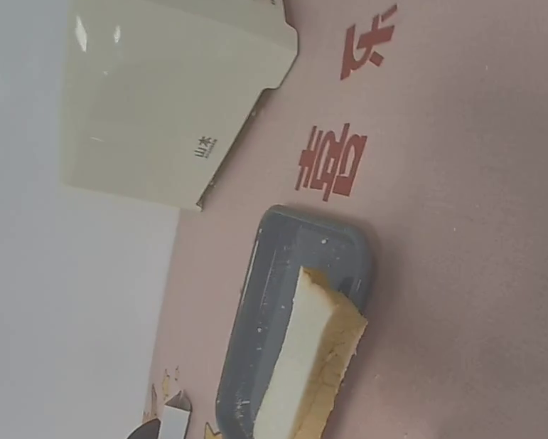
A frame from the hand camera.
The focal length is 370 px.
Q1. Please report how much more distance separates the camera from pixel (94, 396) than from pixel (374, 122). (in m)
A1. 0.322m

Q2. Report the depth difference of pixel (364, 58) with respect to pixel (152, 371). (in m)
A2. -0.311m

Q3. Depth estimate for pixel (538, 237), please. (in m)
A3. 0.096m

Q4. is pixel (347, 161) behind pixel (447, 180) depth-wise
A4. Yes

